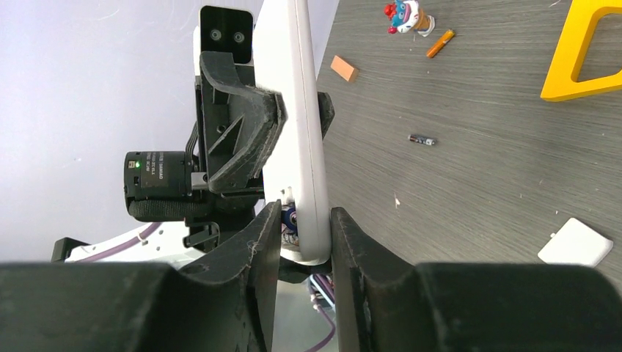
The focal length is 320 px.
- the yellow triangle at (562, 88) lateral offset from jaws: 23.6 centimeters right.
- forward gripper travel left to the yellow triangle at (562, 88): 16.9 centimeters.
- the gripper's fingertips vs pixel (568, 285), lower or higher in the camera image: Higher.
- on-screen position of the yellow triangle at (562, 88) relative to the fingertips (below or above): Above.
